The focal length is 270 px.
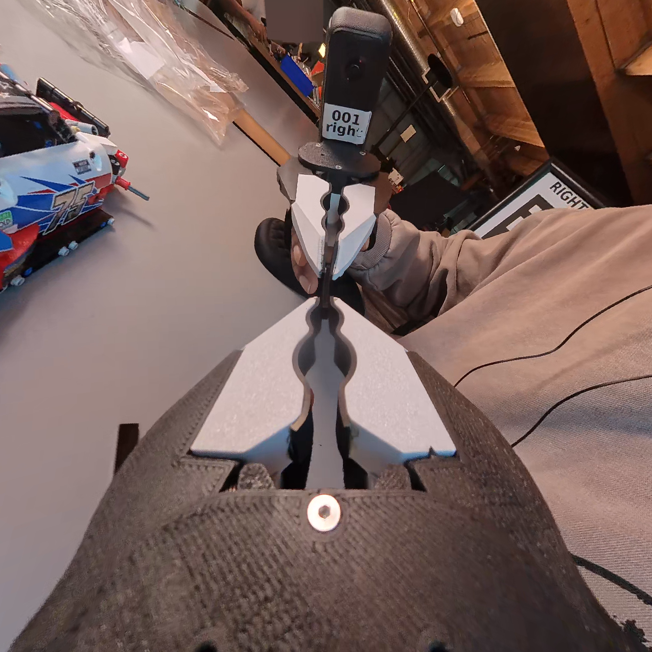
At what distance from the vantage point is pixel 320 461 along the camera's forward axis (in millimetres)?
206

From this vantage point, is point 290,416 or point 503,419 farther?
point 503,419

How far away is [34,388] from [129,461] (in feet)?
0.330

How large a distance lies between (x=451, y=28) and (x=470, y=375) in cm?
678.1

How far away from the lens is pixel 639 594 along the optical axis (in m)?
0.129

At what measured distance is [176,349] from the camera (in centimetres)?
17.8

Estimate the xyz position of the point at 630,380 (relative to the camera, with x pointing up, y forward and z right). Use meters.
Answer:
(-0.034, 0.173, 0.193)

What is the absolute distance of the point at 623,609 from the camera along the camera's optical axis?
5.13 inches

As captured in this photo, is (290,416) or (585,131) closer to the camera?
(290,416)

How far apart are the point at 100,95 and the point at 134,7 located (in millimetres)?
181

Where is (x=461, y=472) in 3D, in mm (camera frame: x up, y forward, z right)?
(-32, 60, 30)

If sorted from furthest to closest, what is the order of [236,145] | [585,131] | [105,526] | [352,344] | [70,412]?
[585,131] > [236,145] > [70,412] > [352,344] > [105,526]

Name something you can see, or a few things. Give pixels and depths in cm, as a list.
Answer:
- grey table [151, 317]: 17.9 cm

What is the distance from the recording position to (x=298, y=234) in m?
0.191

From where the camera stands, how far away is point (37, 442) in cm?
11.1

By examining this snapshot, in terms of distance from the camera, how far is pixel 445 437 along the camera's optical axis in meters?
0.068

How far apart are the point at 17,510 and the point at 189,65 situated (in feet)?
1.820

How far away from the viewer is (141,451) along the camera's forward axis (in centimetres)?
6.4
